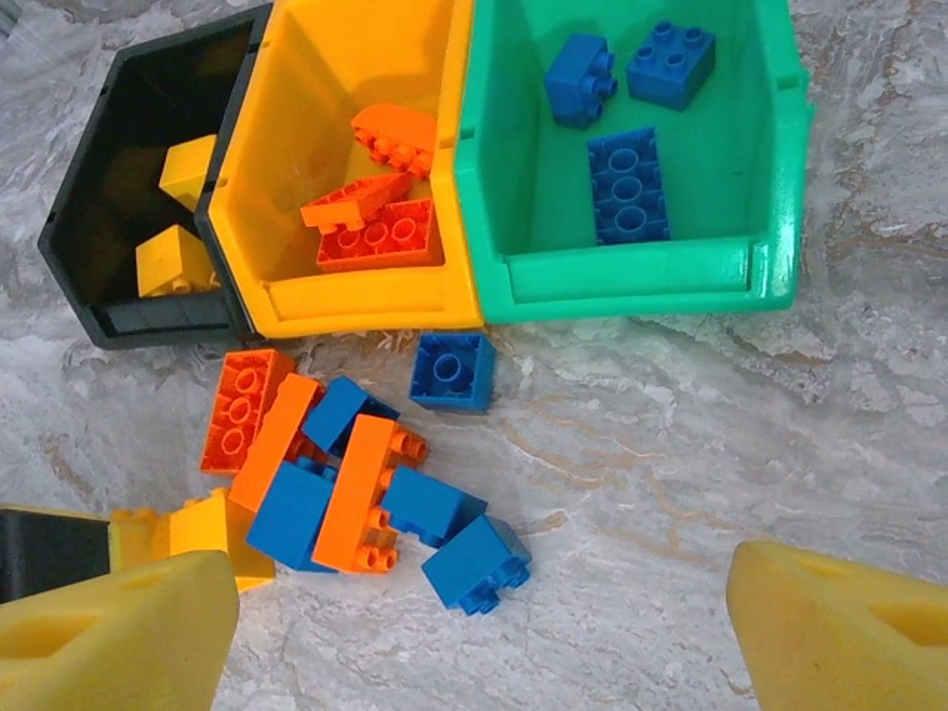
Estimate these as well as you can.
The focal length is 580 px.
Operator: If I wanted my jaws lined up with the blue brick near (x=673, y=62), how far would I slide sideways, in inches? Format: JSON Count right as positive.
Robot: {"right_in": 3.7}
Operator: By how much should the gripper move forward to bring its tips level with the yellow lego near (x=188, y=159), in inches? Format: JSON
Robot: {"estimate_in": 12.2}
Operator: Gripper-frame vertical error to the yellow-orange bin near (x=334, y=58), in inches? Format: JSON Positive means down.
Robot: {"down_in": -3.4}
Operator: Which way and how far, horizontally and vertically, to line the fingers up with the yellow lego near (x=188, y=159), in inches? Format: JSON Positive means right and down.
Robot: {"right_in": -7.1, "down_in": -1.2}
Operator: Along the approach direction, how far must the gripper still advance to reach the yellow-orange bin, in inches? Format: JSON
Robot: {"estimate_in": 11.9}
Operator: how much further forward from the fingertips to the blue brick near (x=673, y=62)
[inches] Format: JSON
Robot: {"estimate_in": 9.4}
Operator: In the wrist camera, up or down from the end effector centerline, how far is the blue brick near (x=673, y=62), in inches? Format: JSON Use signs: + is down.
Robot: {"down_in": -3.2}
Operator: Does the end effector need a leftward or rightward shift to align with the yellow-orange bin? Format: JSON
Robot: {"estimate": "left"}
